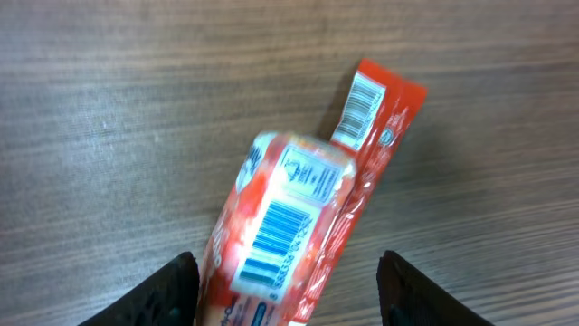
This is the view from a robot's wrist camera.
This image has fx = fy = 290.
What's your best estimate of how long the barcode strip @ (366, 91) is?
Approximately 1.2 in.

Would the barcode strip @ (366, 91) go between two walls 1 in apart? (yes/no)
Yes.

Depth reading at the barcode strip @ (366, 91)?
Approximately 5.2 in.

